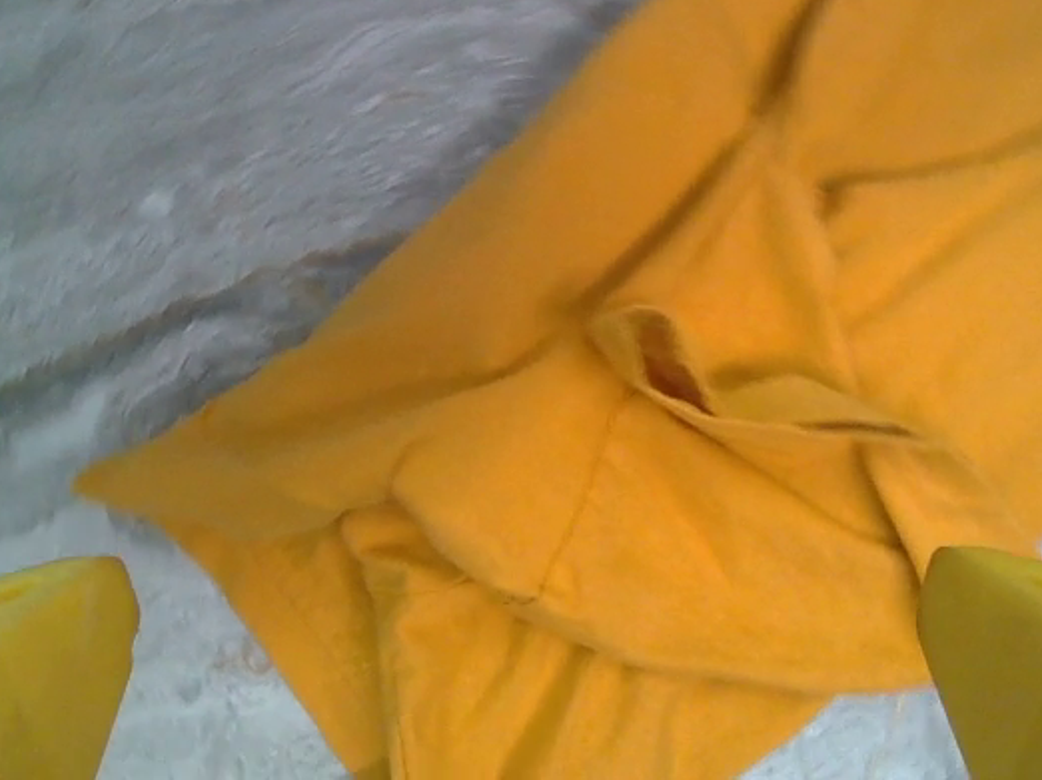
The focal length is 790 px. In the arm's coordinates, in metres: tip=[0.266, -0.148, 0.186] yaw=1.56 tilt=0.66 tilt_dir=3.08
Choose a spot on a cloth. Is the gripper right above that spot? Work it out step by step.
Cloth: pixel (595, 495)
Where the gripper would land: (504, 525)
Error right in the image ≈ 0.028 m
Error up in the image ≈ 0.007 m
Image right, in the arm's axes = (cos(yaw), sin(yaw)) = (cos(1.56), sin(1.56)) = (0.011, 1.000)
Image up, in the arm's axes = (-sin(yaw), cos(yaw)) = (-1.000, 0.011)
Move = error right × image right + error up × image up = 0.028 × (0.011, 1.000) + 0.007 × (-1.000, 0.011) = (-0.007, 0.028) m
New position = tip + move = (0.266, -0.148) + (-0.007, 0.028) = (0.259, -0.120) m
Length of the move = √((-0.007)² + 0.028²) = 0.029 m
Lined up (within 0.02 m)? 0.029 ≥ 0.02, so no
